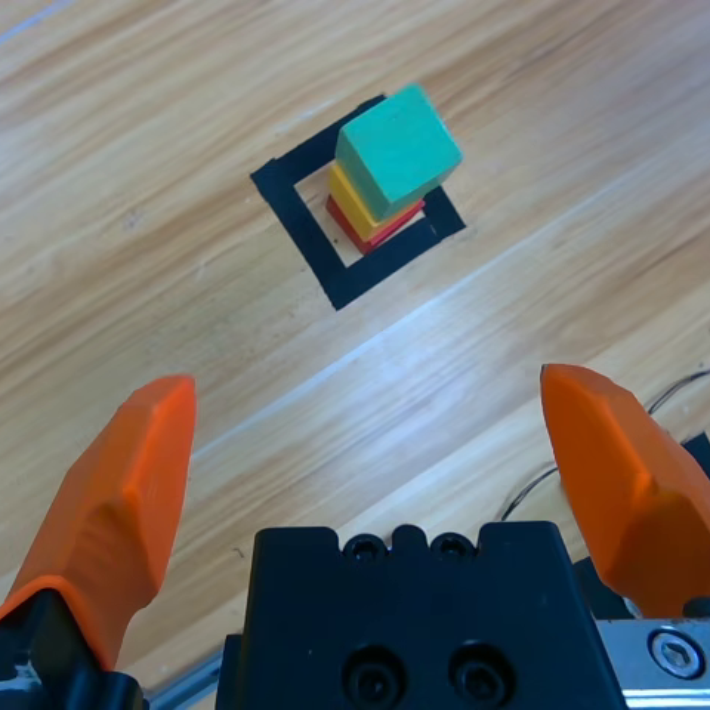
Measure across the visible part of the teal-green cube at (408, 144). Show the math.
Physical span ≈ 5.0 cm
Edges: (350, 181), (443, 123)
Span in pixels = sqrt((443 - 350)^2 + (181 - 123)^2) = 110 px
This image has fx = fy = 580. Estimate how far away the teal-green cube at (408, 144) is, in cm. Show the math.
Depth = focal length * physical span / span in pixels = 580 * 5.0 / 110 = 26.4 cm
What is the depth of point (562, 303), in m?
0.385
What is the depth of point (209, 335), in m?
0.370
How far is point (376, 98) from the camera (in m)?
0.376
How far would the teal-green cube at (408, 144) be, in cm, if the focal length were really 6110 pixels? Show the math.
Depth = focal length * physical span / span in pixels = 6110 * 5.0 / 110 = 277.7 cm
